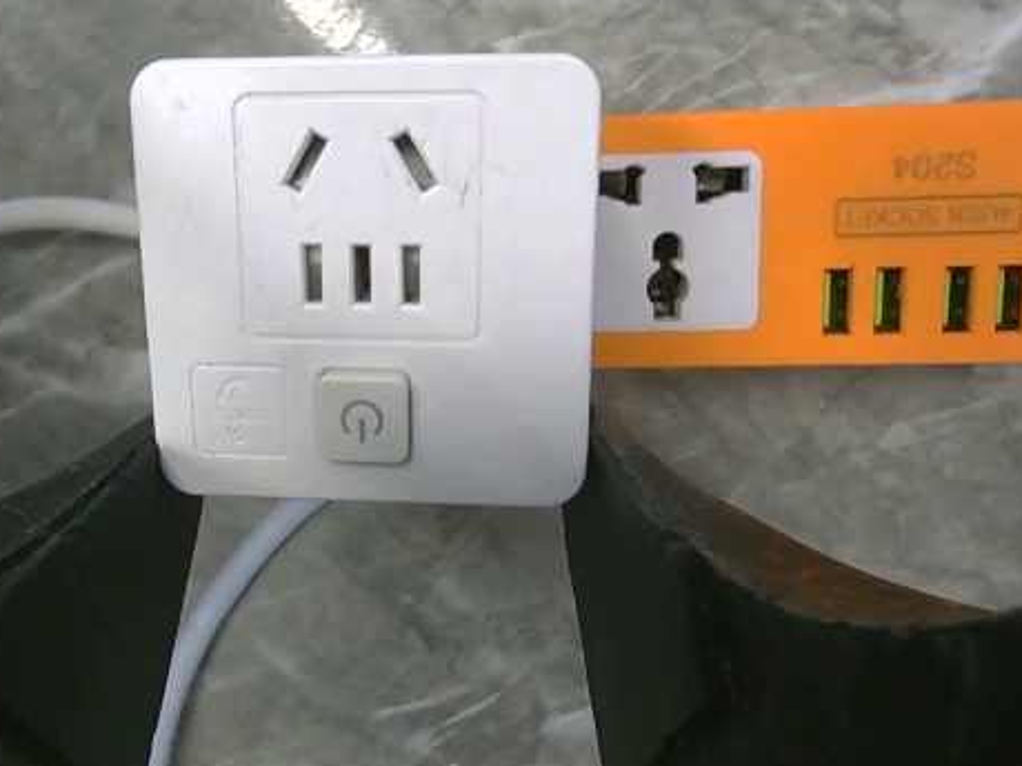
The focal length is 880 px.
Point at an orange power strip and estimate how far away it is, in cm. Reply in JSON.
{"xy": [860, 265], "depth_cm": 16.4}
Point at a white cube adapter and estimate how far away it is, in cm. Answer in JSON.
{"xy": [365, 276], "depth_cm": 11.5}
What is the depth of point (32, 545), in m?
0.087
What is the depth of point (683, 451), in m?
0.199
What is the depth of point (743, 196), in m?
0.163
